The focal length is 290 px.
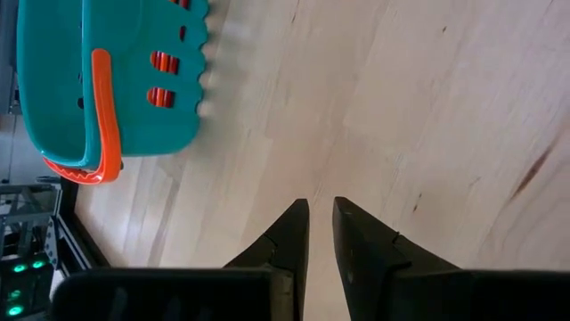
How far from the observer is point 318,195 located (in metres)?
0.19

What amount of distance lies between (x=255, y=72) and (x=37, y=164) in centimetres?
403.2

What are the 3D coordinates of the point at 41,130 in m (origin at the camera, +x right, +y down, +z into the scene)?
(-0.227, -0.030, 0.262)

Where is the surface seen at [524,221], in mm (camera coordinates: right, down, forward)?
(108, 27, 130)

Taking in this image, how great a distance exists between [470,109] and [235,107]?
0.551 feet

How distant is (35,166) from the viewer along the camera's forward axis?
3.21 meters

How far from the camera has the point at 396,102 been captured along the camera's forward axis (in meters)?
0.16

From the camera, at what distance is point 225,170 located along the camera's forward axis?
247mm

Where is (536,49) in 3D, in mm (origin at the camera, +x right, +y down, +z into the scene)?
(111, -51, 128)

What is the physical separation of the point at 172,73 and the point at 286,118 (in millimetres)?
97

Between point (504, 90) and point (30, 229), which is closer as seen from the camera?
point (504, 90)

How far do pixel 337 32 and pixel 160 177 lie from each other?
0.753 feet

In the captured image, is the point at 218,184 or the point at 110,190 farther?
the point at 110,190

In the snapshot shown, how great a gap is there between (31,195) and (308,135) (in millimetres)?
3951

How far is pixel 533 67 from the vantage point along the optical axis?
0.421 ft

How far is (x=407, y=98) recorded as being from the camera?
16.0 centimetres

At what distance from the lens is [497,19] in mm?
136

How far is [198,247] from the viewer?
26.9 centimetres

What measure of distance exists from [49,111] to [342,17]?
0.920 feet

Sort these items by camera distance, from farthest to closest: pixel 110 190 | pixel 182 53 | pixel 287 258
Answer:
1. pixel 110 190
2. pixel 182 53
3. pixel 287 258

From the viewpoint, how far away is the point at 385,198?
0.17m

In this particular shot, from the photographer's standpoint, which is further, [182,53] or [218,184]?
[218,184]

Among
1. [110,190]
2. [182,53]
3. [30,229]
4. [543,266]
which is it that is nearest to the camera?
[543,266]
